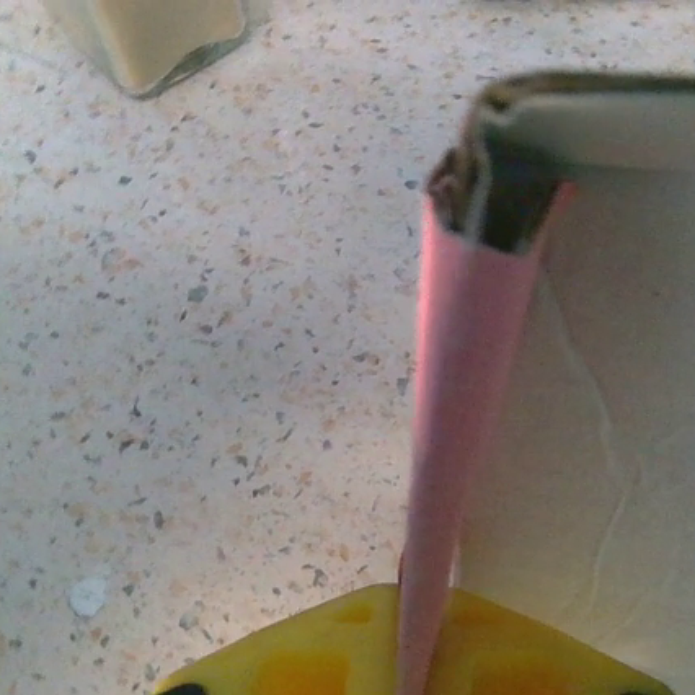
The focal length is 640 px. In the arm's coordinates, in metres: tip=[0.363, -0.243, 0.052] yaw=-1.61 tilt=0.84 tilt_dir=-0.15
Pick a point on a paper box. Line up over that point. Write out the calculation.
Paper box: pixel (694, 493)
Going straight down, the gripper lands at: (388, 625)
Offset right in the image ≈ 0.042 m
Offset up in the image ≈ 0.020 m
Image right, in the arm's axes = (cos(yaw), sin(yaw)) = (cos(-1.61), sin(-1.61)) = (-0.039, -0.999)
Image up, in the arm's axes = (-sin(yaw), cos(yaw)) = (0.999, -0.039)
Move = offset right × image right + offset up × image up = 0.042 × (-0.039, -0.999) + 0.020 × (0.999, -0.039) = (0.018, -0.043) m
New position = tip + move = (0.363, -0.243) + (0.018, -0.043) = (0.381, -0.286) m
Distance to move = √(0.018² + (-0.043)²) = 0.047 m
Lined up before the move (within 0.02 m)? 0.047 ≥ 0.02, so no
